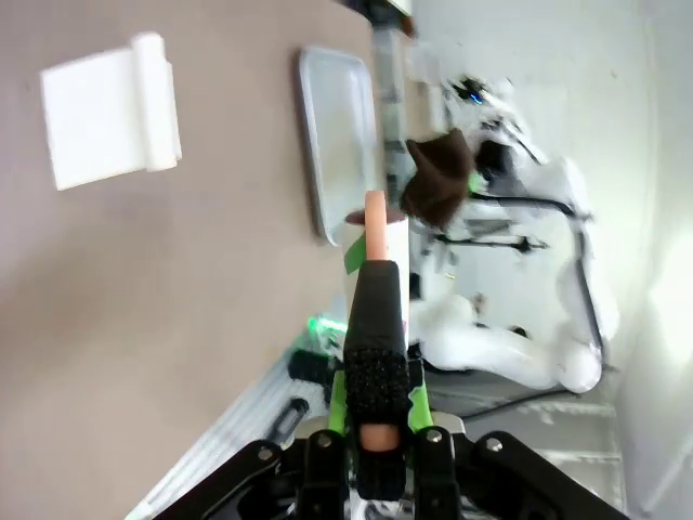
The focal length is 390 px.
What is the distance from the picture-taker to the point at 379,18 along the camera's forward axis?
10.510ft

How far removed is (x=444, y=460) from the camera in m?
0.092

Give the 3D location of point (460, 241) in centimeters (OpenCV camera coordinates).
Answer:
(78.1, -17.1, 261.6)

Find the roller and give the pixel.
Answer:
(378, 243)

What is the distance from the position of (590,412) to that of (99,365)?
4.214 meters

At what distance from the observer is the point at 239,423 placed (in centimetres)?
74.6

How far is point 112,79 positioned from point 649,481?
3.620 m

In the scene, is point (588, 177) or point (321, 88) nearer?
point (321, 88)

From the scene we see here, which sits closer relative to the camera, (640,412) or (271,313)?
(271,313)

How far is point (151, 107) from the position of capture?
0.853 feet

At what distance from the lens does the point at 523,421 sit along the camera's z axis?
10.826ft

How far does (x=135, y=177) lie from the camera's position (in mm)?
345

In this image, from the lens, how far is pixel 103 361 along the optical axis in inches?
12.53

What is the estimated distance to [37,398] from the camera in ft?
0.813

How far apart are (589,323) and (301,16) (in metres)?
0.824

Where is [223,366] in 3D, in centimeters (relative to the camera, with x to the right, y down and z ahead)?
(-16.2, 13.3, 49.1)

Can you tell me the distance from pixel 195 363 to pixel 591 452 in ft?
12.302

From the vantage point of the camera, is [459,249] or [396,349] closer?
[396,349]
